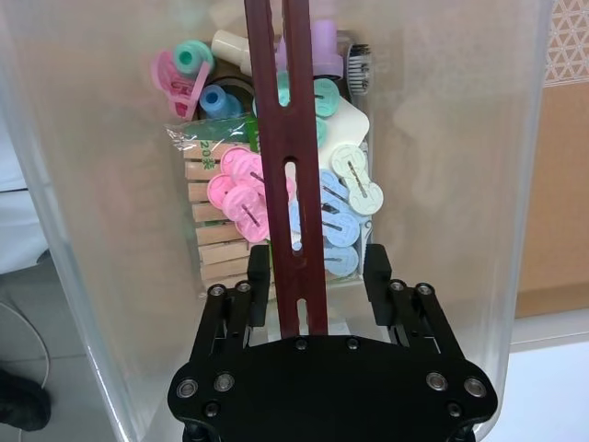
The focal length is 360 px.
So which is further, the surface at (x=516, y=360) or the surface at (x=552, y=31)?
Answer: surface at (x=516, y=360)
So which is further, the surface at (x=379, y=159) or the surface at (x=15, y=213)?
Answer: surface at (x=15, y=213)
So which is further, the surface at (x=375, y=33) or the surface at (x=556, y=398)?
Answer: surface at (x=556, y=398)
